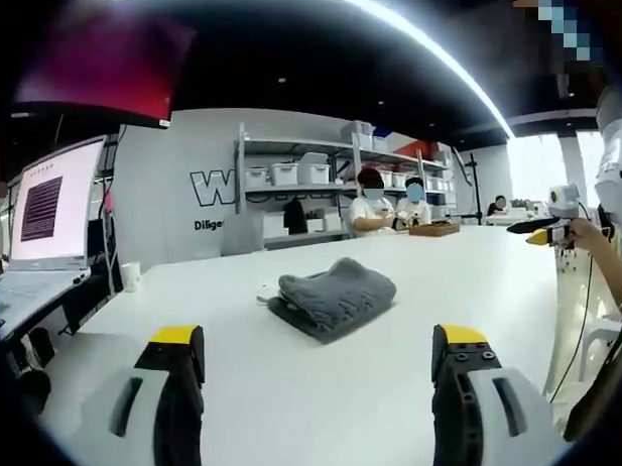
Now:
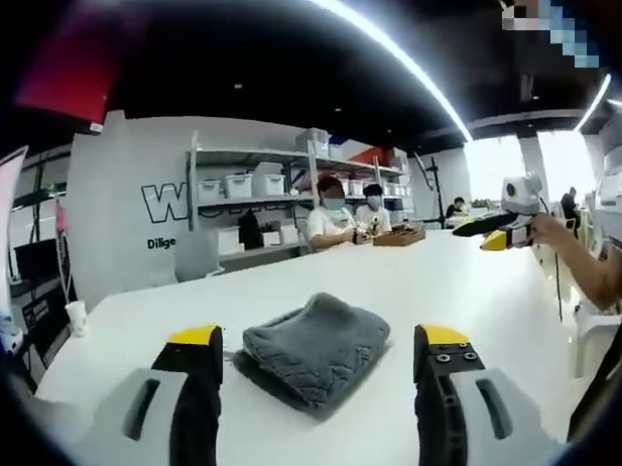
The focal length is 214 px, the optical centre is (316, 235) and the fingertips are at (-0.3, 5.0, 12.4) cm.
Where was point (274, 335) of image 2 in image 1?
[302, 281]
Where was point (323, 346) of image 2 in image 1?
[336, 289]
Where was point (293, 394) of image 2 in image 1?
[308, 320]
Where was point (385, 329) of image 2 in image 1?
[391, 288]
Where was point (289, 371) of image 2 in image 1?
[307, 301]
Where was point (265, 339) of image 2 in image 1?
[295, 282]
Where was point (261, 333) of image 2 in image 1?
[292, 278]
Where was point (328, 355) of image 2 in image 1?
[338, 295]
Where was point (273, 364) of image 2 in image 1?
[296, 296]
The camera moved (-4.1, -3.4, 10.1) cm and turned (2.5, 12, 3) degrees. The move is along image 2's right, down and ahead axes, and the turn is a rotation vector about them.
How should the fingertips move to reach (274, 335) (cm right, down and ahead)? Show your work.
Match in image 1: (302, 281)
Lens distortion: too large to triangulate
Estimated depth ≈ 26.8 cm
Right of the camera ≈ -5.7 cm
Down from the camera ≈ 13.8 cm
Offset = (right, down, depth) − fingertips = (-5.7, 13.8, 26.8) − (-0.3, 5.0, 12.4) = (-5.4, 8.8, 14.4) cm
Between the fingers? no
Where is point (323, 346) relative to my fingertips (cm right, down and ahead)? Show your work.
Match in image 1: (336, 289)
Lens distortion: too large to triangulate
Estimated depth ≈ 24.1 cm
Right of the camera ≈ 0.8 cm
Down from the camera ≈ 13.8 cm
Offset = (right, down, depth) − fingertips = (0.8, 13.8, 24.1) − (-0.3, 5.0, 12.4) = (1.1, 8.8, 11.7) cm
Between the fingers? no
